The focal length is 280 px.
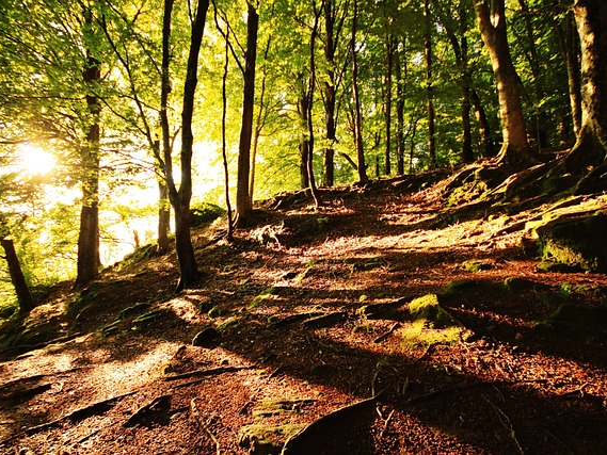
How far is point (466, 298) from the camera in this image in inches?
159

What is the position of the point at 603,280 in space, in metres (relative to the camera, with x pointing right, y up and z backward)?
(3.71, -0.66, -3.50)

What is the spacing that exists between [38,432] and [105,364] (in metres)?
1.87

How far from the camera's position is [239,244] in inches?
434

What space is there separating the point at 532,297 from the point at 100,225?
19817 mm

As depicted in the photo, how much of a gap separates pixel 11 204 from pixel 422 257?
1267 centimetres

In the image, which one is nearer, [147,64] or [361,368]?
[361,368]

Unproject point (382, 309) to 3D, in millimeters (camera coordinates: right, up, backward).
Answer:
(1272, -1323, -4542)

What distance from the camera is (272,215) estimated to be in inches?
484

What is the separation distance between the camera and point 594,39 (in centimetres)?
526

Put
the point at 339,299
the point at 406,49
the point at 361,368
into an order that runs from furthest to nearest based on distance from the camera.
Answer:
the point at 406,49 > the point at 339,299 > the point at 361,368

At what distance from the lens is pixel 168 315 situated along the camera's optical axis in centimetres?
725

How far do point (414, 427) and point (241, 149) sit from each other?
10.3 meters

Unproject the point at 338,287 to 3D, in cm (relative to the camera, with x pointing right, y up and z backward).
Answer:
(75, -127, -601)

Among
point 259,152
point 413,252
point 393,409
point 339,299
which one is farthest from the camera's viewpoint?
point 259,152

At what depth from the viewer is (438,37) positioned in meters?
13.6

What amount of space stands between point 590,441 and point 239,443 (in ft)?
9.55

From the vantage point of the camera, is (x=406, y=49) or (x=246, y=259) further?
(x=406, y=49)

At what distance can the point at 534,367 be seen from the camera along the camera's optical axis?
9.16 feet

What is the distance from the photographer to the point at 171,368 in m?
4.66

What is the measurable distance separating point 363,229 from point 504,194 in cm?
399

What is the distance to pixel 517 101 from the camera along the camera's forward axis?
7897 mm

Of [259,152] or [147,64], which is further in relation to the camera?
[259,152]
